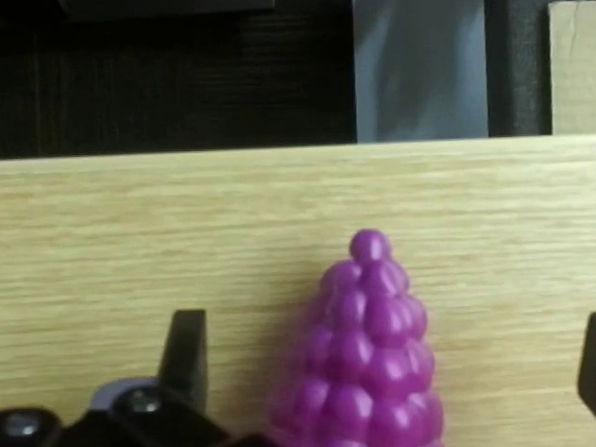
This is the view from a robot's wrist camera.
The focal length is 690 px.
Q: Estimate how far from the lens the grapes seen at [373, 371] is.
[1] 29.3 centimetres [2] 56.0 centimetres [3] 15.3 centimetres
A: [3] 15.3 centimetres
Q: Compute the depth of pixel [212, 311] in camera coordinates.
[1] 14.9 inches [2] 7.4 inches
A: [2] 7.4 inches
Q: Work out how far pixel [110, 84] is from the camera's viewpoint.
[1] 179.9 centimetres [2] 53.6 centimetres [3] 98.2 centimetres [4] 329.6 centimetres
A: [3] 98.2 centimetres
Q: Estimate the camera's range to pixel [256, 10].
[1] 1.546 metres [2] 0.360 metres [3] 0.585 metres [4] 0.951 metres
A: [4] 0.951 metres
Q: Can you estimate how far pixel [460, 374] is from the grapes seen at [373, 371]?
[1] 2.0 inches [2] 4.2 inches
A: [1] 2.0 inches
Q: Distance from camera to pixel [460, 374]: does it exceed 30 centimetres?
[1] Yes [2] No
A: [2] No
